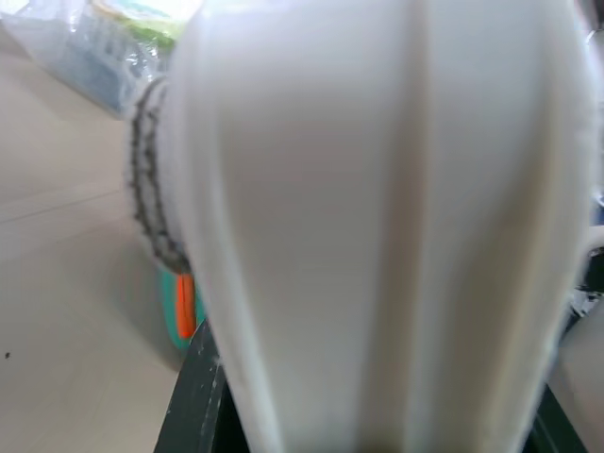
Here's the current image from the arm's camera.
How far away from the viewer does the spot at column 62, row 244 sit? (in centimetres) Return JSON.
Answer: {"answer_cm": 31.2}
Estimate the distance from the camera to the spot at column 415, row 146. (in centimetres) Return JSON.
Answer: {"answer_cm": 5.4}
Is it the spot at column 102, row 73 or the spot at column 366, row 397 that's closer to the camera? Return JSON.
Answer: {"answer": "spot at column 366, row 397"}
The spot at column 60, row 296 closer than 19 cm to the lens? Return JSON.
Answer: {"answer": false}
Find out if the spot at column 134, row 367 is farther than 58 cm from the camera
Return JSON.
Answer: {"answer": false}
At what distance from the camera does the spot at column 402, row 376 appear? (in centimetres) Return JSON.
Answer: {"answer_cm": 6.1}
